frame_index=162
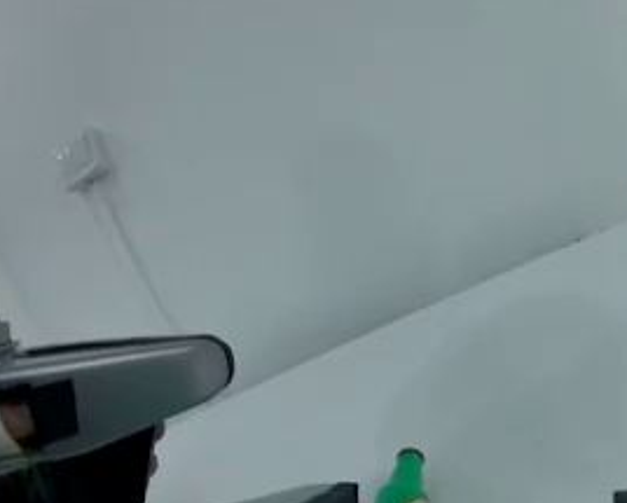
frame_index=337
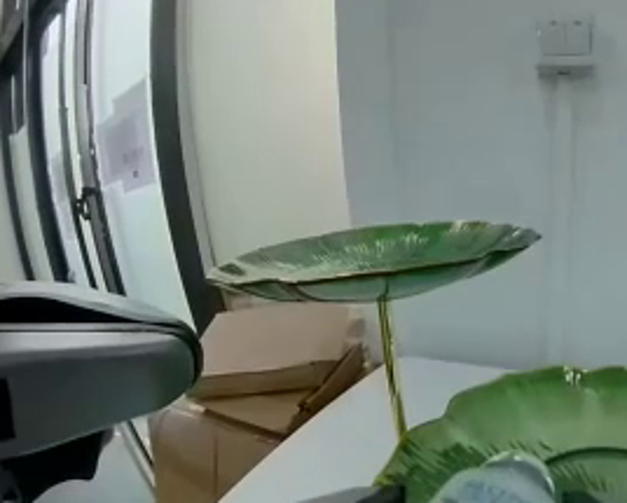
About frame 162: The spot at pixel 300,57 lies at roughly 24.5 in from the camera.
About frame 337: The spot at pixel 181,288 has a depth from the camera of 62.6 in.
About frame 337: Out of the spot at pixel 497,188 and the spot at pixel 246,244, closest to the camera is the spot at pixel 497,188.
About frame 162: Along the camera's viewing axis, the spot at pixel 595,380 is 7.8 in out.
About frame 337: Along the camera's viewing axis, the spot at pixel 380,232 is 10.4 in out.
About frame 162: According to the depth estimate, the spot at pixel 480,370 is 11.7 in from the camera.
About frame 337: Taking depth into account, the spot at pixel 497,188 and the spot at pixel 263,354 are 18.4 in apart.
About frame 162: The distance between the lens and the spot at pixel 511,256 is 24.5 in.
